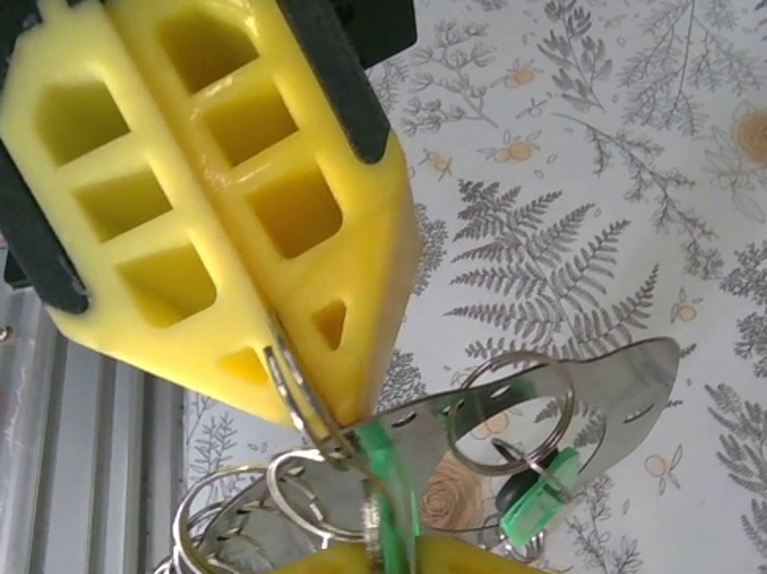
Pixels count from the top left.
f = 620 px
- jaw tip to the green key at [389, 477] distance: 1.8 cm.
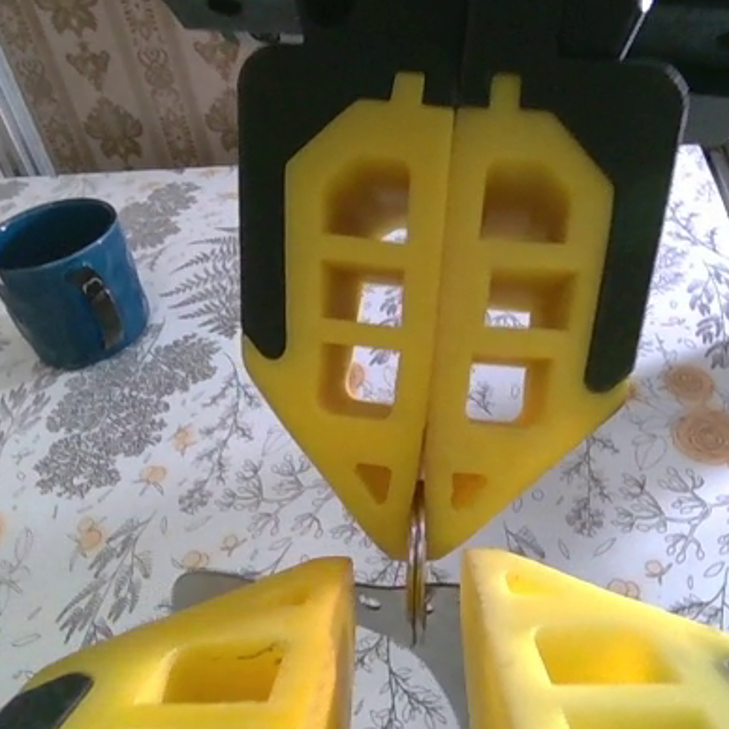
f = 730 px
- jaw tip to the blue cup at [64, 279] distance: 40.8 cm.
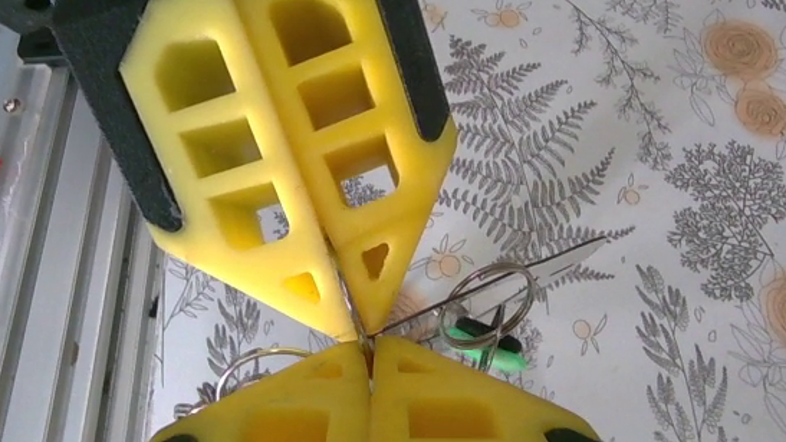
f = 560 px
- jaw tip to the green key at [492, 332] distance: 17.8 cm.
